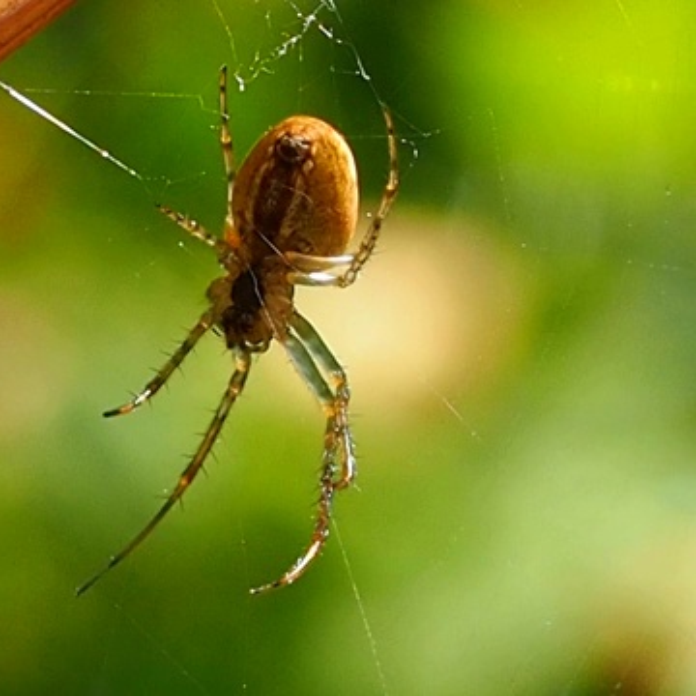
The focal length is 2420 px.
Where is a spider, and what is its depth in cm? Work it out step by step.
Pixel: (263, 283)
Endpoints: (252, 592), (306, 116)
Span in the image = √((306 − 252)² + (592 − 116)²) = 479 px
True span ≈ 1.6 cm
Distance from the camera = focal length × true span / span in the image = 2420 × 1.6 / 479 = 8.1 cm
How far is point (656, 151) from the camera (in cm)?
7.9
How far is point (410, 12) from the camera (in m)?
0.08
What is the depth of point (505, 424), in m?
0.08
